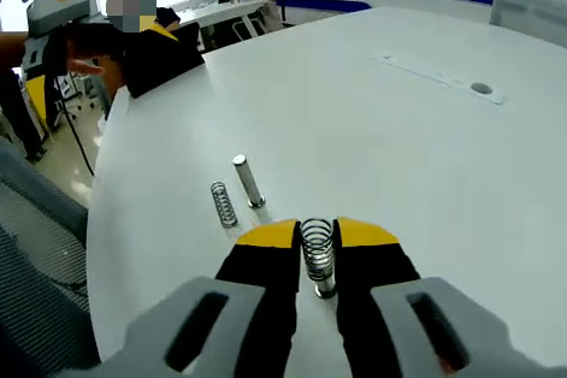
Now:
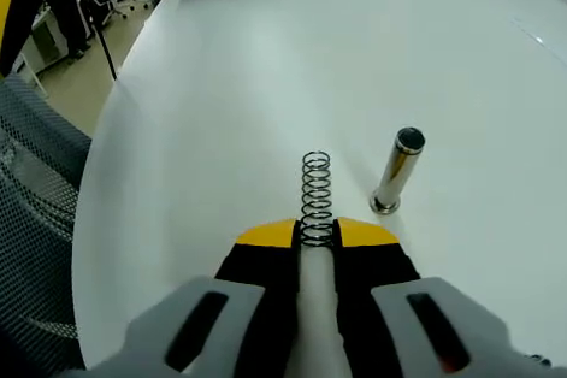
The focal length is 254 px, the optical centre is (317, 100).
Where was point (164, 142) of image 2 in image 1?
[140, 197]
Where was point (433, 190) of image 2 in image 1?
[289, 190]
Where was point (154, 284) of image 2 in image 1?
[144, 268]
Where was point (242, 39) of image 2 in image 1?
[177, 129]
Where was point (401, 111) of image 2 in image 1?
[272, 152]
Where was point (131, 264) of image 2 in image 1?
[130, 262]
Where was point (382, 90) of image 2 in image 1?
[261, 143]
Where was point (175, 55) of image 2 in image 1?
[135, 146]
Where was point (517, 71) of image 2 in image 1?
[371, 102]
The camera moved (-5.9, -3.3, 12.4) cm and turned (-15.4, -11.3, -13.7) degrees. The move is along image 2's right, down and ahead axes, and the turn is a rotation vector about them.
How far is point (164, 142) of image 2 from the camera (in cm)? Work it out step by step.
Match in image 1: (140, 197)
Lens distortion: too large to triangulate
Depth by eye ≈ 16.2 cm
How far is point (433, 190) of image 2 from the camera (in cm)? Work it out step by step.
Match in image 1: (289, 190)
Lens distortion: too large to triangulate
Depth by eye ≈ 13.0 cm
